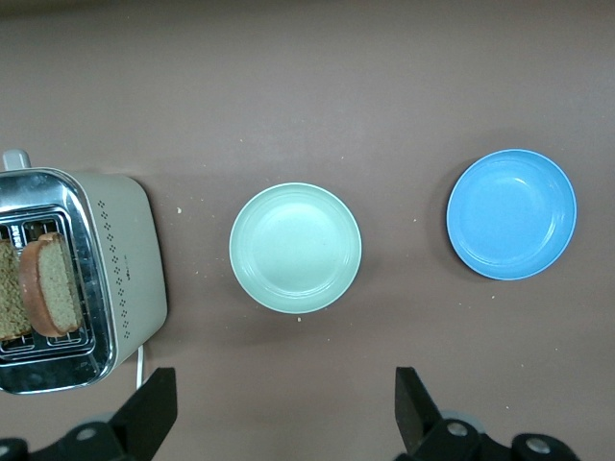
left or right: which way does the bread slice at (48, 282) go to reach the green plate at (295, 235)?
right
If the gripper moves to the left, does it get farther from the toaster?
no
Depth relative to the camera, the bread slice vs the green plate at (295, 235): closer or farther?
closer
Which vertical direction in the image takes the gripper away from the green plate at (295, 235), down or up?
down
